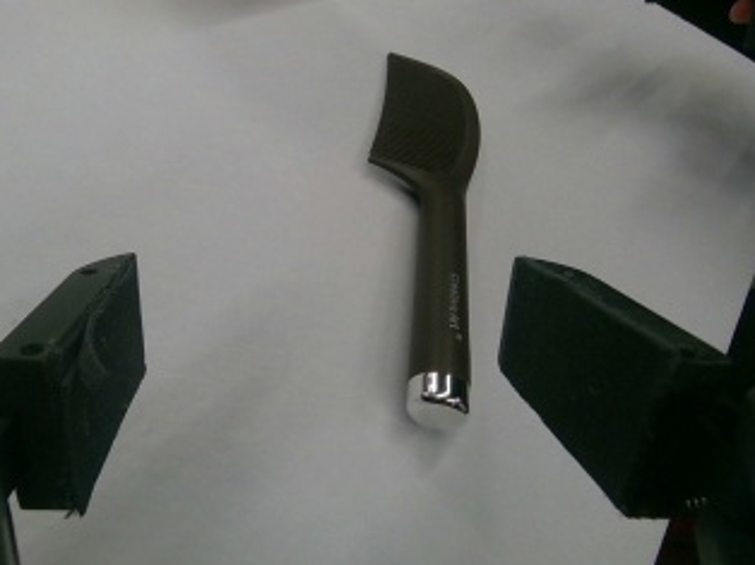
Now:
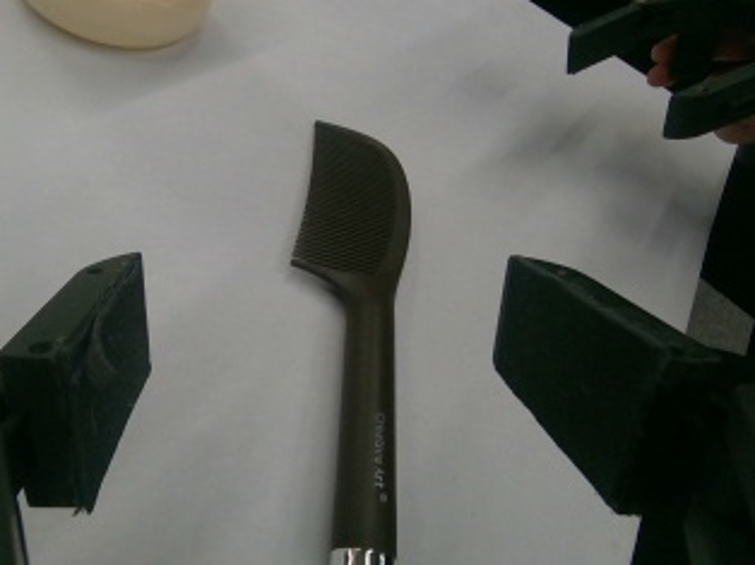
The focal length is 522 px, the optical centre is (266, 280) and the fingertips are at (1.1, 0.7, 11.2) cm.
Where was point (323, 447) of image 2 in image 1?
[397, 311]
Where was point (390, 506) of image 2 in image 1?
[464, 344]
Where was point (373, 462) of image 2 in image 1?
[449, 310]
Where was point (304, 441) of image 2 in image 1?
[379, 304]
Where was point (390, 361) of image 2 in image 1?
[463, 241]
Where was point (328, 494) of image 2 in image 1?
[401, 348]
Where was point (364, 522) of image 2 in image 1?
[441, 353]
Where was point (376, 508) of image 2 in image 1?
[452, 343]
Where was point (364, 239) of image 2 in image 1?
[436, 146]
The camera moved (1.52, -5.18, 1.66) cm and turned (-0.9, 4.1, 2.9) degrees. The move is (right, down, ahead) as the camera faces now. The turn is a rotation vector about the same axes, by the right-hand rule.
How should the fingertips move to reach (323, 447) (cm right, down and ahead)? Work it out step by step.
In image 1: (397, 311)
Lens distortion: small
Without the rotation = (397, 311) rotated by (0.9, -4.1, -2.9) degrees = (359, 297)
Parallax in y = 297 - 447 = -150 px
Pixels from centre = 297 - 280 = 17 px
Depth = (focal length · move down - pixels from centre · move ahead) / parallax = (522 · (-5.18) - 17 · 1.66) / (-150) = (-2703.96 - 28.22) / (-150) = -2732.18 / (-150) = 18.2 cm
Right of the camera = (x - centre x) · depth / focal length = (323 - 266) · 18.2 / 522 = 2.0 cm
Down from the camera = (y - centre y) · depth / focal length = (447 - 280) · 18.2 / 522 = 5.8 cm
Offset = (right, down, depth) - fingertips = (2.0, 5.8, 18.2) - (1.1, 0.7, 11.2) = (0.9, 5.1, 7.0) cm
Between the fingers? no
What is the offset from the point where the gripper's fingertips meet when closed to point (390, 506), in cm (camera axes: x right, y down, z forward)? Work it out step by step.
In image 1: (464, 344)
Lens distortion: small
Without the rotation = (464, 344) rotated by (0.9, -4.1, -2.9) degrees = (425, 325)
Parallax in y = 325 - 506 = -181 px
Pixels from centre = 325 - 280 = 45 px
Depth = (focal length · move down - pixels from centre · move ahead) / parallax = (522 · (-5.18) - 45 · 1.66) / (-181) = (-2703.96 - 74.7) / (-181) = -2778.66 / (-181) = 15.4 cm
Right of the camera = (x - centre x) · depth / focal length = (390 - 266) · 15.4 / 522 = 3.7 cm
Down from the camera = (y - centre y) · depth / focal length = (506 - 280) · 15.4 / 522 = 6.7 cm
Offset = (right, down, depth) - fingertips = (3.7, 6.7, 15.4) - (1.1, 0.7, 11.2) = (2.6, 6.0, 4.2) cm
Between the fingers? no
